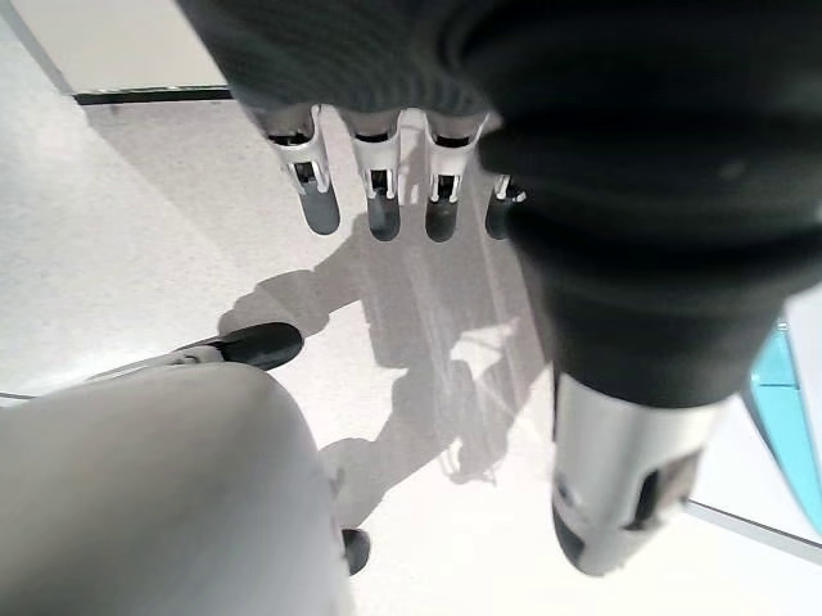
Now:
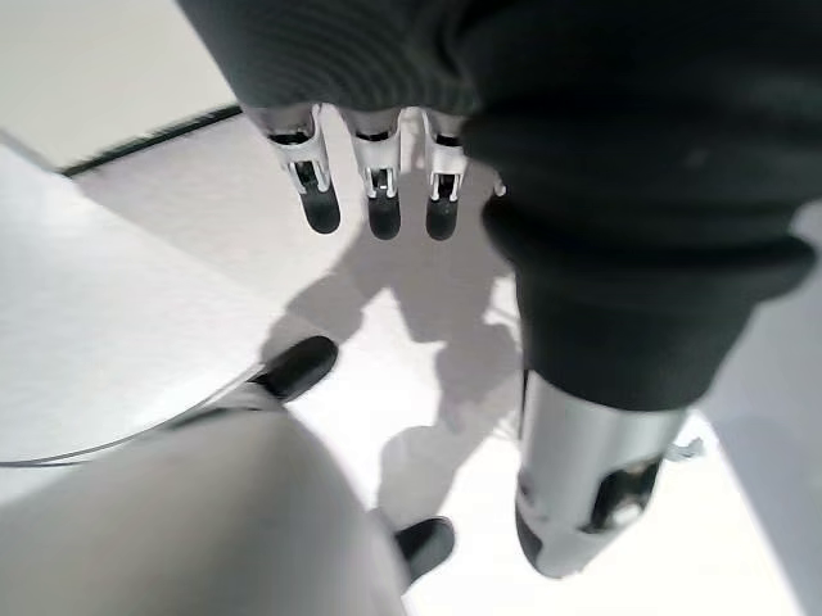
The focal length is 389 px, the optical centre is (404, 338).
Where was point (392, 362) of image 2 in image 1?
[353, 366]
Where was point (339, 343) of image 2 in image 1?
[306, 335]
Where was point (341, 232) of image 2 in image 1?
[339, 234]
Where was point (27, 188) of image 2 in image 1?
[34, 102]
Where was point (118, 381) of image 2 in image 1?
[68, 316]
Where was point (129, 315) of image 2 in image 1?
[100, 252]
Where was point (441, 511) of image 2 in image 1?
[362, 524]
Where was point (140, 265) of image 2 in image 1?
[127, 207]
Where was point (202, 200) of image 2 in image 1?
[208, 163]
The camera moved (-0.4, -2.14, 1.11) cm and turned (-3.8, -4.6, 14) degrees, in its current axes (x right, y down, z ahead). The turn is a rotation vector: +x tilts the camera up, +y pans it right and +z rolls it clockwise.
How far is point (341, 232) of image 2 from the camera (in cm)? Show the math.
In image 1: (339, 234)
Lens distortion: small
Without the rotation = (339, 234) rotated by (3.8, 4.6, -14) degrees = (343, 223)
Parallax in y = 223 − 232 = -9 px, too small to triangulate
Estimated depth ≈ 58.0 cm
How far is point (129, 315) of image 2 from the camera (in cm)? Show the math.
In image 1: (100, 252)
Lens distortion: small
Without the rotation = (100, 252) rotated by (3.8, 4.6, -14) degrees = (131, 300)
Parallax in y = 300 − 315 = -15 px
Pixels from centre = 300 − 338 = -38 px
Depth = (focal length × move down − pixels from centre × move ahead) ÷ parallax = (389 × (-2.14) − (-38) × 1.11) ÷ (-15) = (-832.46 − (-42.18)) ÷ (-15) = -790.28 ÷ (-15) = 52.7 cm
